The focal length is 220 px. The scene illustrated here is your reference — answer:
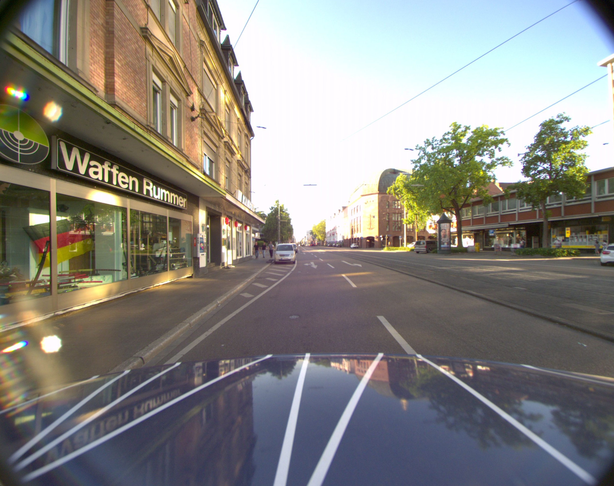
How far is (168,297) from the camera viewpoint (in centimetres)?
666

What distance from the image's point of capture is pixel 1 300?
12.5 ft

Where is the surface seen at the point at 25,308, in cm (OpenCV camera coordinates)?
(-483, 108, 369)

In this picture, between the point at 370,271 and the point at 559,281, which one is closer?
the point at 559,281

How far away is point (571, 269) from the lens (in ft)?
40.9

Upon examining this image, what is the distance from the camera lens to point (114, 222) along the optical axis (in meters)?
5.63

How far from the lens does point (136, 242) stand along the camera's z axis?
9011mm

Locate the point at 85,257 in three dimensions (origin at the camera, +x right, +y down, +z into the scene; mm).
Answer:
(-5735, 309, 5554)

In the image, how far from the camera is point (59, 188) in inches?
165

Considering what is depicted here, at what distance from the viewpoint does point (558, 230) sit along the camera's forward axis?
3065cm

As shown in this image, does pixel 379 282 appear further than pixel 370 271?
No

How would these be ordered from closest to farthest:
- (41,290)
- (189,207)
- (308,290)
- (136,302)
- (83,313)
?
1. (41,290)
2. (83,313)
3. (136,302)
4. (308,290)
5. (189,207)

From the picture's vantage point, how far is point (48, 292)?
12.9 feet

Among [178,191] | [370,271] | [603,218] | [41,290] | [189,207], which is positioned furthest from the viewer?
[603,218]

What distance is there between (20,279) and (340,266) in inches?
522

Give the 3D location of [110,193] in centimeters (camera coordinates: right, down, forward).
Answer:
(-465, -123, 508)

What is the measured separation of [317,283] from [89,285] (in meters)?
6.80

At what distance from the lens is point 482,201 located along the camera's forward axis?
32.5 meters

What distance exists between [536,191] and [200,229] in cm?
2843

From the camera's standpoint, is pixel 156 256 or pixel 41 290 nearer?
pixel 41 290

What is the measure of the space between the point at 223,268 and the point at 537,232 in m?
41.1

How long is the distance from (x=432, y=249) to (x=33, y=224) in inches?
1427

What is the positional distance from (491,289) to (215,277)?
36.0 feet
